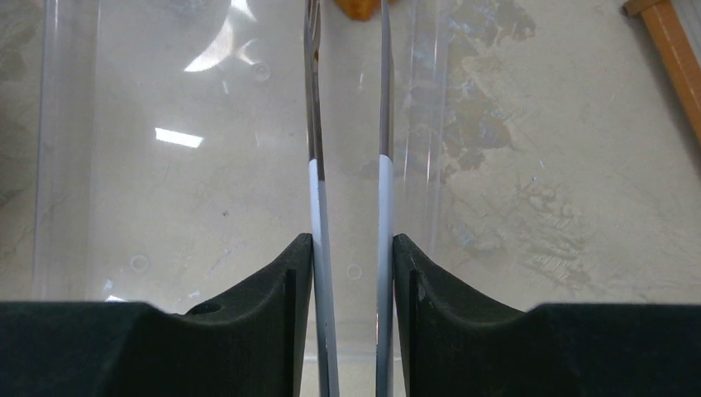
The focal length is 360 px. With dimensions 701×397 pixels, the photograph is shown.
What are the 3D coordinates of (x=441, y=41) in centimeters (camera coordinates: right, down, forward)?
(6.0, -11.5, 25.4)

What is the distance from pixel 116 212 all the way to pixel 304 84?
0.15 m

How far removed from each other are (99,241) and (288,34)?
184 mm

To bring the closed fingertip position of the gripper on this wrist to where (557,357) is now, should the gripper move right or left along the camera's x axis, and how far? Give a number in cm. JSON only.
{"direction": "right", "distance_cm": 2.0}

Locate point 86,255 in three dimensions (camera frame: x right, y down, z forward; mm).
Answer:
(-176, 34, 228)

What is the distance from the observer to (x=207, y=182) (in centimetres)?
23.7

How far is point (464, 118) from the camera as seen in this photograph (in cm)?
25.8

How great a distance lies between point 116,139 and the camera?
0.748ft

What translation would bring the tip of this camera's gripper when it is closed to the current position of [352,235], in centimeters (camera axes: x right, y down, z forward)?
(-0.2, 0.7, 10.2)

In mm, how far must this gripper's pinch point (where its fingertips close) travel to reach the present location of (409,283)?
56

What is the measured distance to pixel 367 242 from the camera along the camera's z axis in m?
0.25

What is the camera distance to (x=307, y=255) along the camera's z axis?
12.2 cm

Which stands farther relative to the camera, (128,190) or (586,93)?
(586,93)

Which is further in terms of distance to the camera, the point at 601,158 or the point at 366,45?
the point at 601,158

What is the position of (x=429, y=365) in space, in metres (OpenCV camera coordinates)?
(0.015, 0.033, 0.072)

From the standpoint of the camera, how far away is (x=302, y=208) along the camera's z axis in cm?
24.6

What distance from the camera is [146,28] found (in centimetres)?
22.7

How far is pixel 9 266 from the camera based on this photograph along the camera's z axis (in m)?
0.22

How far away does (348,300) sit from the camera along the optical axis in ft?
0.83

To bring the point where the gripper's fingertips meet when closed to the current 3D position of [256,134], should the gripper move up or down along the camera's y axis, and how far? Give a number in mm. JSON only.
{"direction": "up", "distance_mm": 62}

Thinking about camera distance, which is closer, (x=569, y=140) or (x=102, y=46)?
(x=102, y=46)

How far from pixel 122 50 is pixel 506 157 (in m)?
0.27

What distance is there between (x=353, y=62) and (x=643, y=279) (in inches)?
11.23

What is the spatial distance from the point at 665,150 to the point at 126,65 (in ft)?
1.32

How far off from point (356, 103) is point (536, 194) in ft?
0.50
